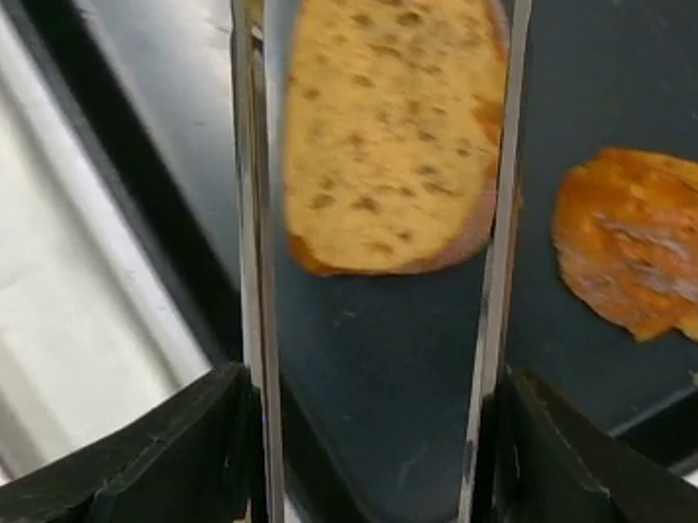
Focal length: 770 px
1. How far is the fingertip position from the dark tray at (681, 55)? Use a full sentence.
Distance from the claw tips to the dark tray at (681, 55) is estimated at 18.2 cm.
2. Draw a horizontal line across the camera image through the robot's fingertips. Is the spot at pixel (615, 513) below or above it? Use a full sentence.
In the camera image, the spot at pixel (615, 513) is below the robot's fingertips.
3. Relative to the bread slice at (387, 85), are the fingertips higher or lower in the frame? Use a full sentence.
In the frame, the fingertips appear lower than the bread slice at (387, 85).
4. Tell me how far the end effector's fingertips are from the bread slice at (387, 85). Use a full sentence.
The bread slice at (387, 85) sits 11.4 cm from the gripper's fingertips.
